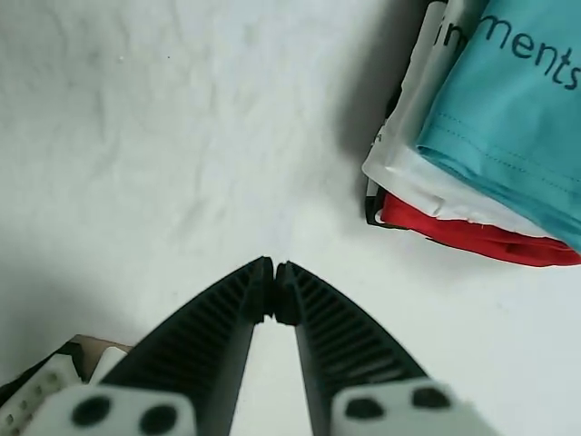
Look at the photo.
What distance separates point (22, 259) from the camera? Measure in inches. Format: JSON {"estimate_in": 9.0}
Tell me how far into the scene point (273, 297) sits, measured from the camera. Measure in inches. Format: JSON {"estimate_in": 5.0}
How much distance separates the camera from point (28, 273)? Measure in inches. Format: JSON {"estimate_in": 9.1}
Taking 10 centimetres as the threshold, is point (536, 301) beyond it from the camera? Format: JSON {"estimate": true}
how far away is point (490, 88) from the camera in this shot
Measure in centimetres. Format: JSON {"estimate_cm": 19.6}
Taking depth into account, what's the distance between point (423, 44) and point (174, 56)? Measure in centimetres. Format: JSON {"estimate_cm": 13.7}
